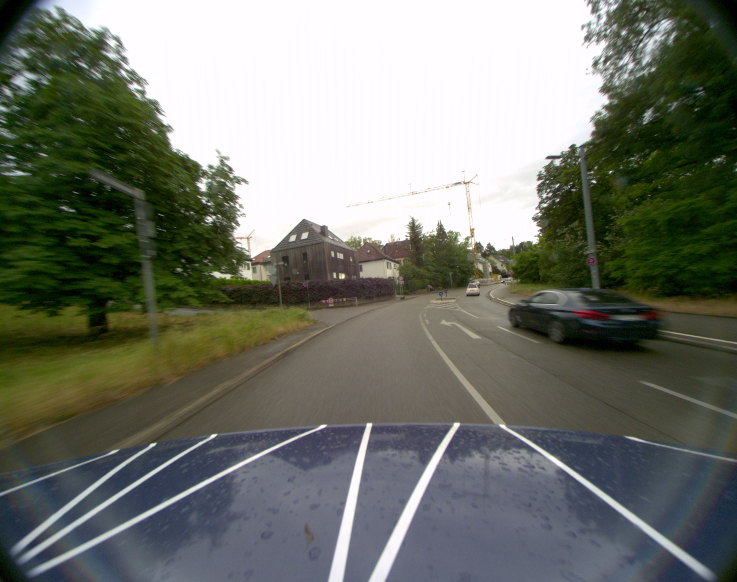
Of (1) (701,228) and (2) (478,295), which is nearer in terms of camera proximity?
(1) (701,228)

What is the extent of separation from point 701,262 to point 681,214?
2.38 m

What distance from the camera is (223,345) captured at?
6.31 meters

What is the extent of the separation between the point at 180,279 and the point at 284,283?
673 inches

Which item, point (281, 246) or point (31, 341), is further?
point (281, 246)

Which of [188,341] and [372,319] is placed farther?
[372,319]

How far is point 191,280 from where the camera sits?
11.5 meters

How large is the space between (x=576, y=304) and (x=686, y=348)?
2.20 meters

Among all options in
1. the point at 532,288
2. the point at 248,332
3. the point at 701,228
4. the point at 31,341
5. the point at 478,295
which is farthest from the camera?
the point at 478,295

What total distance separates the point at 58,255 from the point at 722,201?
88.3ft

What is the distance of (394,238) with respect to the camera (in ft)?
260

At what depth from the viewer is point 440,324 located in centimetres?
1184

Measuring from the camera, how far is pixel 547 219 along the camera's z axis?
91.3 ft

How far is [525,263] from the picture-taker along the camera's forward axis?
3736 centimetres

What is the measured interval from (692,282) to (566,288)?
9134 millimetres

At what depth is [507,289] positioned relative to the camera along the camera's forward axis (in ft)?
126

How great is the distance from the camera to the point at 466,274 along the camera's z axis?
68.1 m

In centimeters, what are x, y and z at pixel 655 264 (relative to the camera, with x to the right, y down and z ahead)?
(1430, -144, 1297)

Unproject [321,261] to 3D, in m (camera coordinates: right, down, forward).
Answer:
(-6.15, -4.01, 32.55)

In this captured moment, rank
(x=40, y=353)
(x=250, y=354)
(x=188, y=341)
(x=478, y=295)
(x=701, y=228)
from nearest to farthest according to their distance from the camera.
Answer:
(x=188, y=341) < (x=250, y=354) < (x=40, y=353) < (x=701, y=228) < (x=478, y=295)

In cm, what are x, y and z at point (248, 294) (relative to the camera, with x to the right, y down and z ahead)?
(-1387, 4, 2951)

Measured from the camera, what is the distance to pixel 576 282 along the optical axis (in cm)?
2108

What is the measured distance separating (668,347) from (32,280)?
50.2ft
